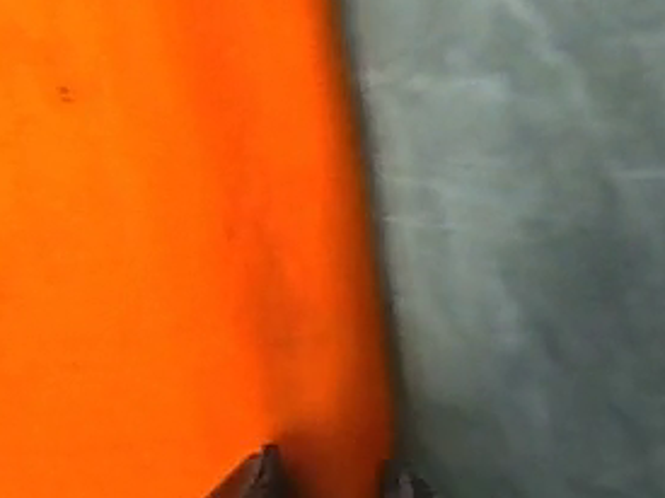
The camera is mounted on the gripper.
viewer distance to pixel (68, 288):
6.8 inches.
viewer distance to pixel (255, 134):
6.0 inches.
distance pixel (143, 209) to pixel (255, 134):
1.0 inches.
